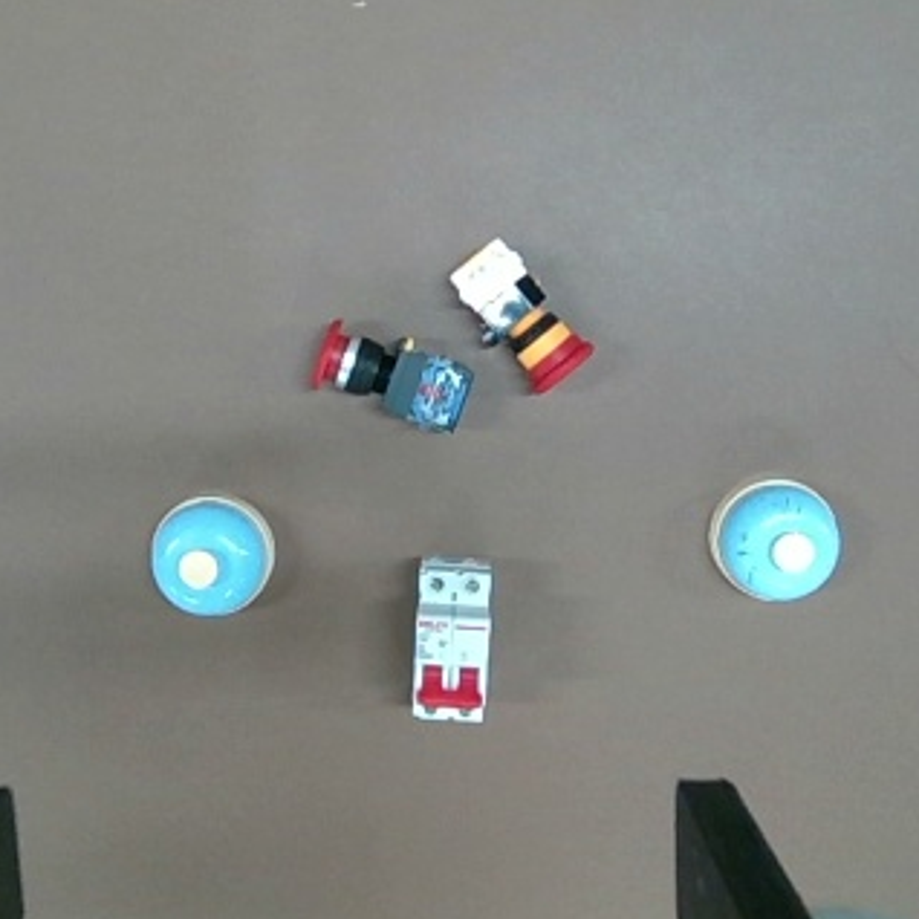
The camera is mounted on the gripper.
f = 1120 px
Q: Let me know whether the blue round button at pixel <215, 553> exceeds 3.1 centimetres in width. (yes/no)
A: Yes
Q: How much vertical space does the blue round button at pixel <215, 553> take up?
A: 4.5 centimetres
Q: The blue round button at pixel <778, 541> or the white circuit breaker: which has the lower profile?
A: The blue round button
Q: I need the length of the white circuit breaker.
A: 7.8 centimetres
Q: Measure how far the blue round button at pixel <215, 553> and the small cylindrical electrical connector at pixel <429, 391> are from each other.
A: 13.4 centimetres
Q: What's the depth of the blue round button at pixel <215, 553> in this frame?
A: 55.9 centimetres
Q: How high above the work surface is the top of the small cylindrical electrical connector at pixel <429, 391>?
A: 3.2 centimetres
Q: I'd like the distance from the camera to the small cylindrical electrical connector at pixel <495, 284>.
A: 56.1 centimetres
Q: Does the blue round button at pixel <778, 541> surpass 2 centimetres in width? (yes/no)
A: Yes
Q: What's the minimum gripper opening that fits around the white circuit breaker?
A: 3.3 centimetres
